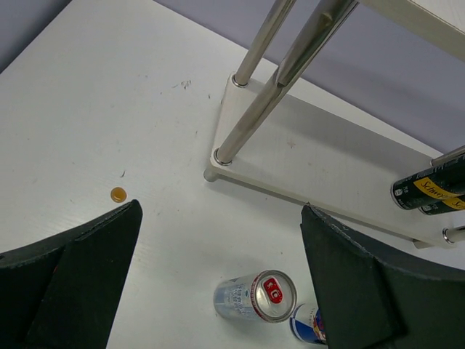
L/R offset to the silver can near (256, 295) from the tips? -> Right by 1.2 inches
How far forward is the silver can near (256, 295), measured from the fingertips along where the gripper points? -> 0.4 inches
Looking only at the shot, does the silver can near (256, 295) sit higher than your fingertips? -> No
